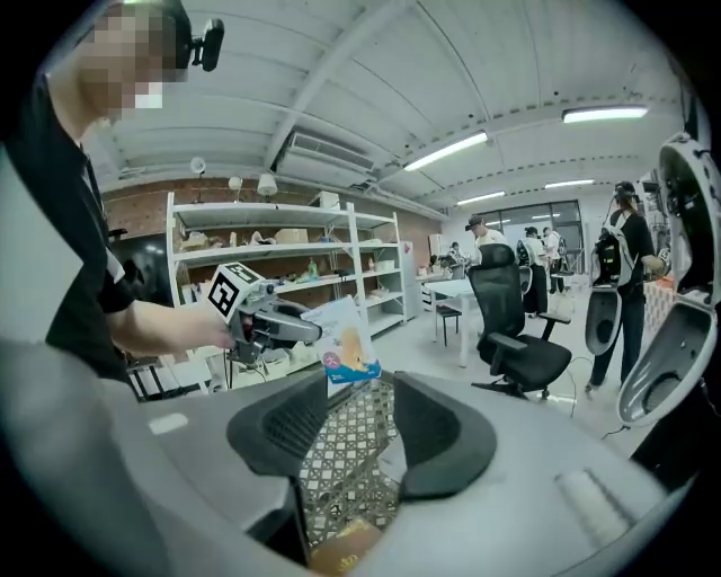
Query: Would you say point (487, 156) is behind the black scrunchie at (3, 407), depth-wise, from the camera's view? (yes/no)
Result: I can't answer that: there isn't a black scrunchie in the photo.
Query: Would you say point (392, 391) is behind point (223, 175), depth-wise, from the camera's view? (yes/no)
Result: No.
Query: Find any package and give the pixel.
Result: (347, 352)
